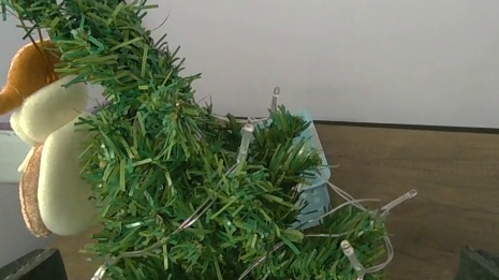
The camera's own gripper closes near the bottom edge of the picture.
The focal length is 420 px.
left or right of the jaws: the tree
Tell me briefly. Pretty sure it's left.
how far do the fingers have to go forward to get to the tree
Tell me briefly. The tree is 3.2 inches ahead.
